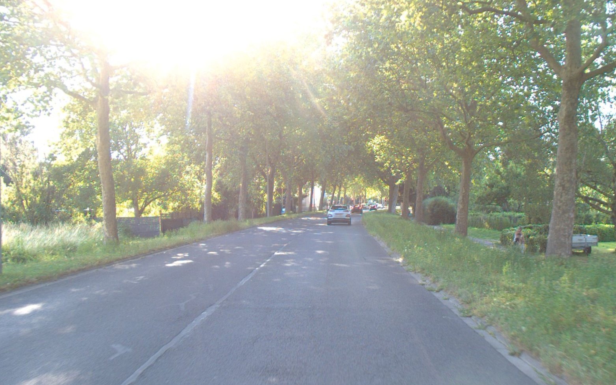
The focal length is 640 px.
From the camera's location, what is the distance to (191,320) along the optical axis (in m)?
8.70

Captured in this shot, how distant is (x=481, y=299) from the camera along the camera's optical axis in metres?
9.50

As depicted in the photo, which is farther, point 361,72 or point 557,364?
point 361,72

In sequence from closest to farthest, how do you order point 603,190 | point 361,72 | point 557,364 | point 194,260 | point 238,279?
1. point 557,364
2. point 238,279
3. point 194,260
4. point 361,72
5. point 603,190

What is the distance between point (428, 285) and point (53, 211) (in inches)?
1783

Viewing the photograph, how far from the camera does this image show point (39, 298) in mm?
10593

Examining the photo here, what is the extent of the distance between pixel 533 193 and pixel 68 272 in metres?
30.3

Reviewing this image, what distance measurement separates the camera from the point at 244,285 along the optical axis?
483 inches

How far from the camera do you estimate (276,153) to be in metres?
68.0

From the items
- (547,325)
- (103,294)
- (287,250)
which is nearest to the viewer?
(547,325)

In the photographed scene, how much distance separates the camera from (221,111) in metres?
32.7

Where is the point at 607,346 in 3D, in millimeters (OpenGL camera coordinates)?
(2867, -1399, -5924)

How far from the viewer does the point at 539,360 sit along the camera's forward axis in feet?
20.4

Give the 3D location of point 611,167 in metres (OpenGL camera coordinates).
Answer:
(16.44, 1.29, -33.71)

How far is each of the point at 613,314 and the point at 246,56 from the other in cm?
1714

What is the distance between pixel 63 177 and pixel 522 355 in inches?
1991

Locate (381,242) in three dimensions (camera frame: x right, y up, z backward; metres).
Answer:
(3.11, -2.00, -26.54)

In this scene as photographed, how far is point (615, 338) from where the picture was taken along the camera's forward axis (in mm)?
5812

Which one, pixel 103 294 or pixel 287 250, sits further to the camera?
pixel 287 250

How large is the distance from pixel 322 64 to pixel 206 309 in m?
24.5

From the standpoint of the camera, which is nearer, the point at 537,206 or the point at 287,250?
the point at 287,250

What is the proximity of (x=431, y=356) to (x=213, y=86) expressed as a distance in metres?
19.1

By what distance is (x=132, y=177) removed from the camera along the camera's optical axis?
51.2 m
